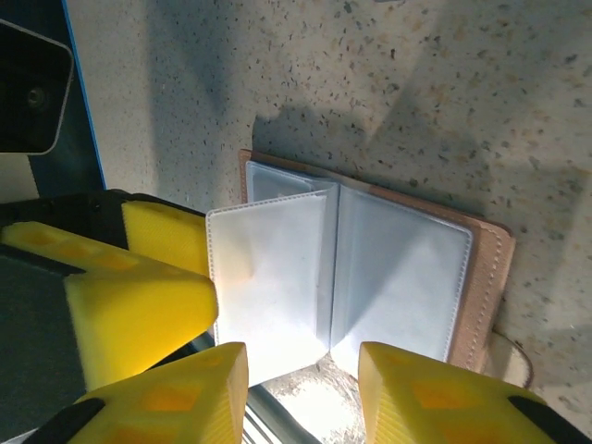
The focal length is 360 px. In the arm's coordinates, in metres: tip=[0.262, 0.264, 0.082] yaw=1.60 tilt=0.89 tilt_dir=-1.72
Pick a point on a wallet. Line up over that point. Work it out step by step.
Wallet: pixel (329, 263)
Where the gripper would land: (437, 283)
Gap right in the image ≈ -0.052 m
Gap up in the image ≈ -0.008 m, after correcting for the viewing angle (in raw pixels, the point is above the landing spot)
Image right, in the arm's axes = (cos(yaw), sin(yaw)) = (cos(1.60), sin(1.60)) = (-0.029, 1.000)
Image up, in the arm's axes = (-sin(yaw), cos(yaw)) = (-1.000, -0.029)
Move = gap right * image right + gap up * image up = -0.052 * (-0.029, 1.000) + (-0.008) * (-1.000, -0.029) = (0.010, -0.052) m
New position = tip + move = (0.262, 0.264) + (0.010, -0.052) = (0.272, 0.212) m
Distance to move = sqrt(0.010^2 + (-0.052)^2) = 0.053 m
Lined up already (within 0.02 m)? 0.053 >= 0.02, so no
